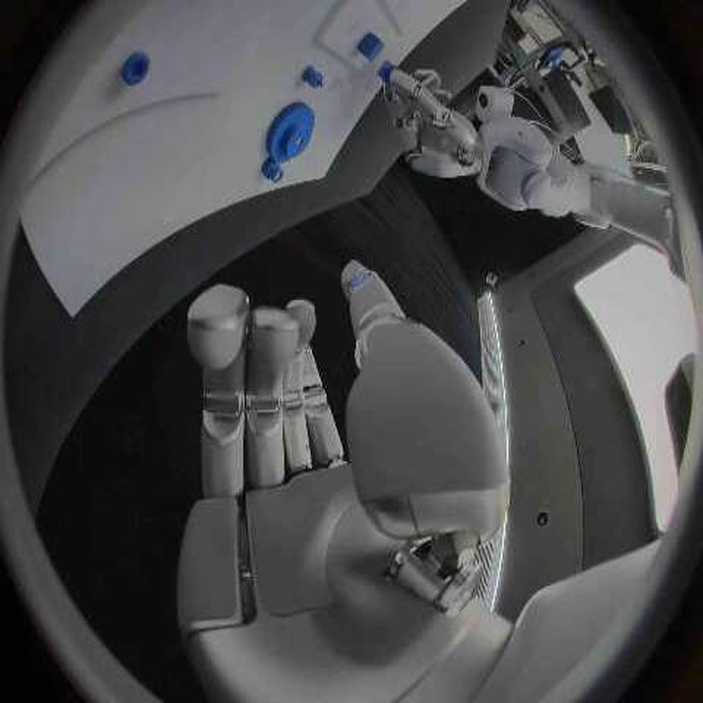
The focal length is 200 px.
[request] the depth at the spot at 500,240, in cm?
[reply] 197.8 cm
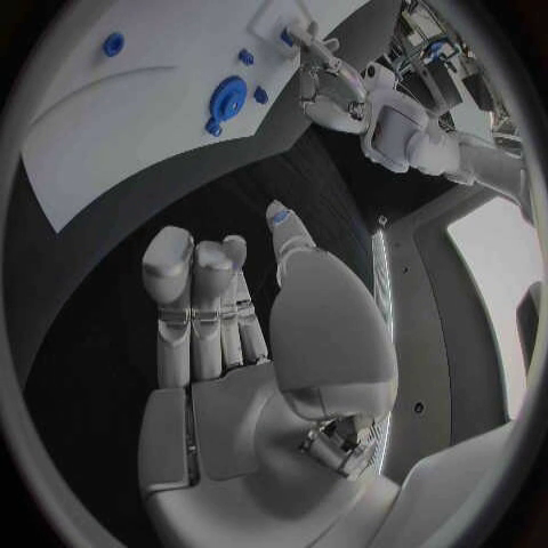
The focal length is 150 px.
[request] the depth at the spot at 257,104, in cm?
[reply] 22.5 cm
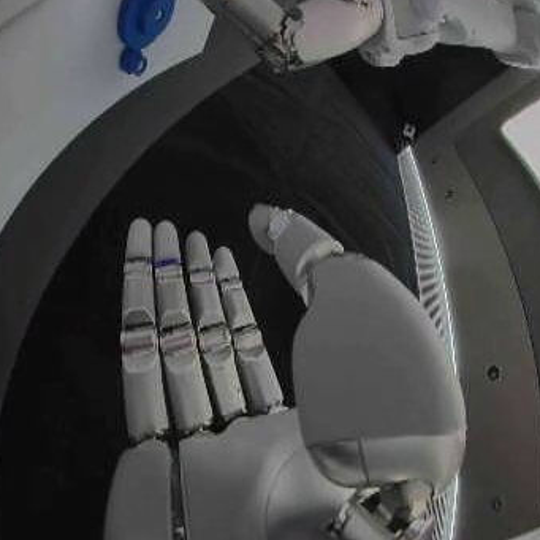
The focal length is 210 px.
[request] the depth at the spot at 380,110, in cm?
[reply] 221.9 cm
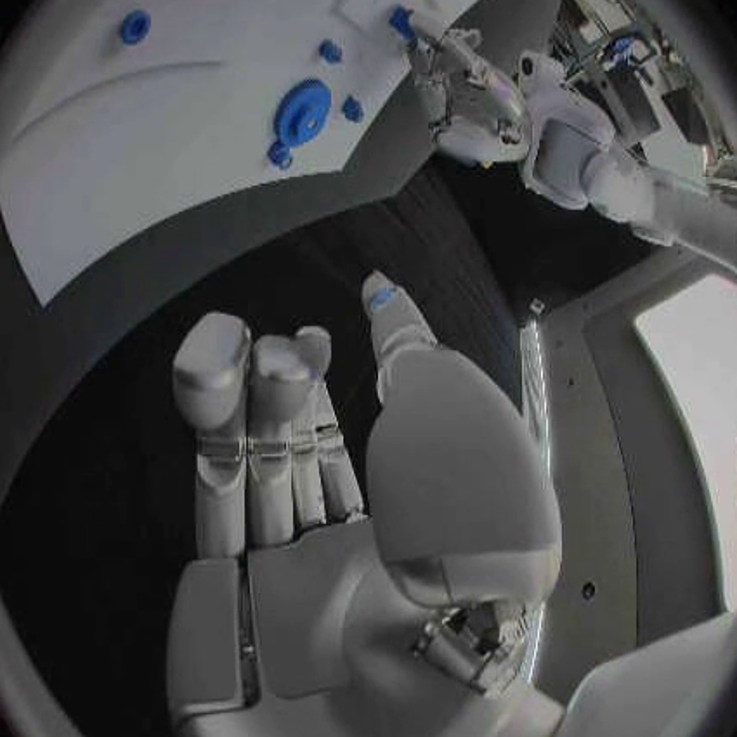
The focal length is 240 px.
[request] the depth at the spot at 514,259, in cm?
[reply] 233.4 cm
